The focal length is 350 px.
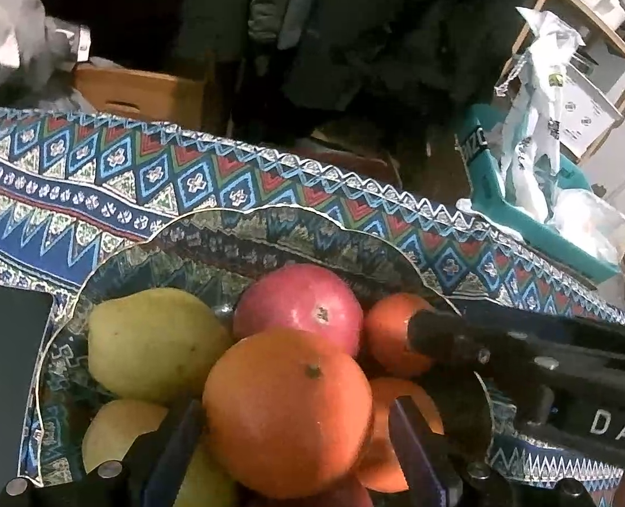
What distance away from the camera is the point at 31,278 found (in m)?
0.185

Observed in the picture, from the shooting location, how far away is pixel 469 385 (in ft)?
0.585

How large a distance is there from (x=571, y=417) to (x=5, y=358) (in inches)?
10.81

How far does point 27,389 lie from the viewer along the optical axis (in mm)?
145

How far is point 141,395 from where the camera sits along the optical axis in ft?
0.439

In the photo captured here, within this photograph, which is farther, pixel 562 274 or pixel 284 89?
pixel 284 89

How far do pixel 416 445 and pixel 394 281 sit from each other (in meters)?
0.139

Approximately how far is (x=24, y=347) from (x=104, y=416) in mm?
108

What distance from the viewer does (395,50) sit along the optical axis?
1.491ft

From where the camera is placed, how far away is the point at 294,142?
0.720m

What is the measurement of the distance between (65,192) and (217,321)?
173 millimetres

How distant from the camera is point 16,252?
0.187 m

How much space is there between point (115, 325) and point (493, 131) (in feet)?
1.933

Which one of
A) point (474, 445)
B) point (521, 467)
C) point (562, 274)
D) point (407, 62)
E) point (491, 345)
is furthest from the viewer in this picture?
point (407, 62)

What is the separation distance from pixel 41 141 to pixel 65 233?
108 mm

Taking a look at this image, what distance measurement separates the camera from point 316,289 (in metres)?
0.172

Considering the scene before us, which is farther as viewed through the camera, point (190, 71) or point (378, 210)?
point (190, 71)

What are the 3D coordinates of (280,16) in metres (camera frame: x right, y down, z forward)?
(-0.036, -0.320, 0.380)

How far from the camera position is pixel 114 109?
24.93 inches

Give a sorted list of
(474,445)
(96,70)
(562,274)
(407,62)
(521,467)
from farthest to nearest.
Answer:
(96,70) > (407,62) > (562,274) > (521,467) > (474,445)

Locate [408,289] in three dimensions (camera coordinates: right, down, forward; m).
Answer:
(0.060, 0.022, 0.211)

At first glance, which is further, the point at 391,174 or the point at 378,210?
the point at 391,174

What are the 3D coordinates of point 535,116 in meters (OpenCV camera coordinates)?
(0.320, -0.212, 0.399)
